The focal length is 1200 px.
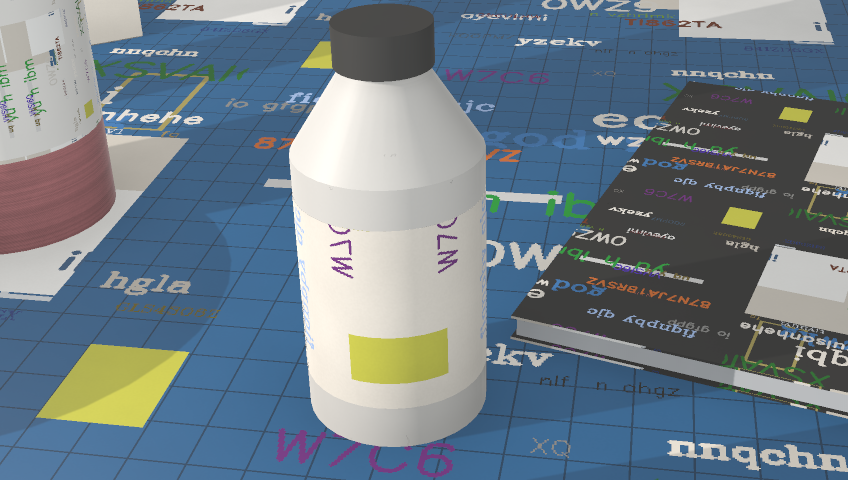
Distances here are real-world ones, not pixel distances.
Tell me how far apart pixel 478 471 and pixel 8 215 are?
23.7cm

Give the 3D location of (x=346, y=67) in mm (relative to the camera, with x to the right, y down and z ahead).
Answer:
(-22, -49, 337)

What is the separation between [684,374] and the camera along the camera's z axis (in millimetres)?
407

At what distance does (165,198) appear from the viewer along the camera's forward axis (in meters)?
0.538

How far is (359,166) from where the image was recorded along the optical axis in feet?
1.105

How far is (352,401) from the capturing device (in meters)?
0.374

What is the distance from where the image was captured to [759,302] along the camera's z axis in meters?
0.430

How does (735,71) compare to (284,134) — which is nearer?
(284,134)

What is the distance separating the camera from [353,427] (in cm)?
38.0

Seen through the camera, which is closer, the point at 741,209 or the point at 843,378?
the point at 843,378

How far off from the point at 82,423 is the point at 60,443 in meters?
0.011

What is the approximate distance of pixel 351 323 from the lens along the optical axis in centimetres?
36.0

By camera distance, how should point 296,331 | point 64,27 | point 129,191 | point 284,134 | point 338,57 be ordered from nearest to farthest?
point 338,57
point 296,331
point 64,27
point 129,191
point 284,134

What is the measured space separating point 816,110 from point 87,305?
35.2cm

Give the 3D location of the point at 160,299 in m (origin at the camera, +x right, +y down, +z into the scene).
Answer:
(-0.102, 0.023, 0.462)

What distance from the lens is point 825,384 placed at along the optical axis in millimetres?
385

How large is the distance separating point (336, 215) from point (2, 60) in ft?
0.627

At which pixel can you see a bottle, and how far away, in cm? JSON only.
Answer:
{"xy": [391, 237], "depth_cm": 34.3}
